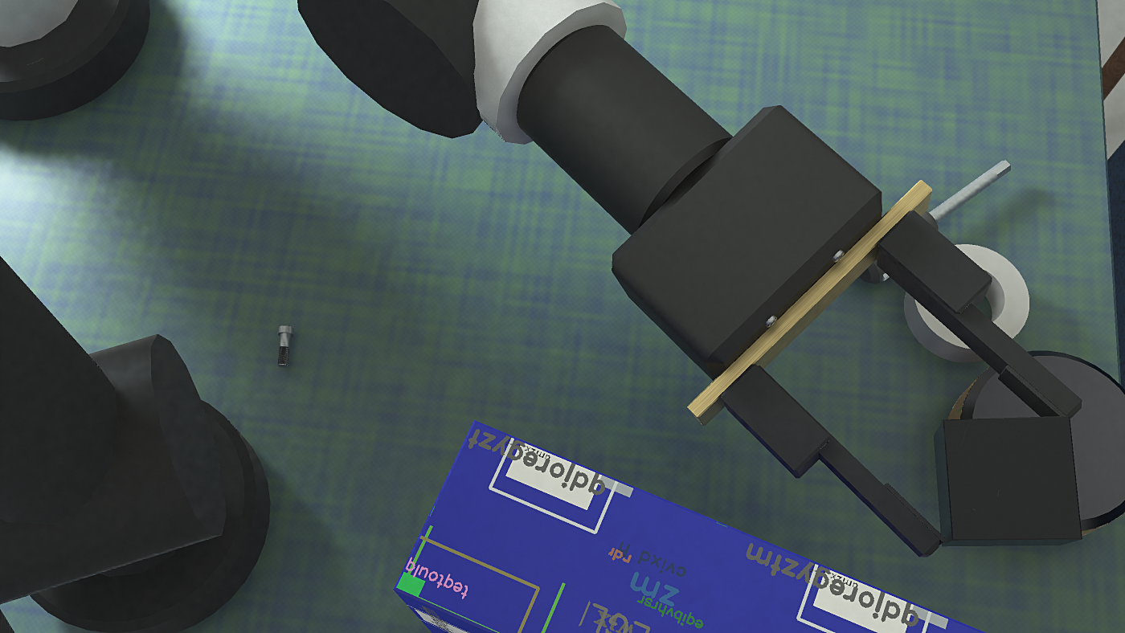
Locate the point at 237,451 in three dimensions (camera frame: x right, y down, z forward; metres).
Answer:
(-0.147, 0.061, 0.532)

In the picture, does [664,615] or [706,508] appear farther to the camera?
[706,508]

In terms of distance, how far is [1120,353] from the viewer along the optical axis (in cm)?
127.7

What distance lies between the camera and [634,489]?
1.167ft

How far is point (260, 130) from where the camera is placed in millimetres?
635

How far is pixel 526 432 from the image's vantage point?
0.57 metres

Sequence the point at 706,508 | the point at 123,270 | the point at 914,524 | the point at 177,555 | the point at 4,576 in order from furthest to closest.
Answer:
the point at 123,270, the point at 706,508, the point at 177,555, the point at 4,576, the point at 914,524

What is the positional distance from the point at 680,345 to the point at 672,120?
0.09 meters

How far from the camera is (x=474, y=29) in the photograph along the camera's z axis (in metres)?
0.47

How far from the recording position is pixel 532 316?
0.59 m

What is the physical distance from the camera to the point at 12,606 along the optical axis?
1.777 ft

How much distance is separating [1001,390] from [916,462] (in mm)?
53

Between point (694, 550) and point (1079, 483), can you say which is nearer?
point (694, 550)

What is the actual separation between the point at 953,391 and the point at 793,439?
0.19 m

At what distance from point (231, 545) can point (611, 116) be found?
249 millimetres

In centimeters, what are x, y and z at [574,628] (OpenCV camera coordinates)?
(0.4, 9.0, 34.1)

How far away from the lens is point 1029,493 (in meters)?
0.39

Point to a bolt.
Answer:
(284,344)
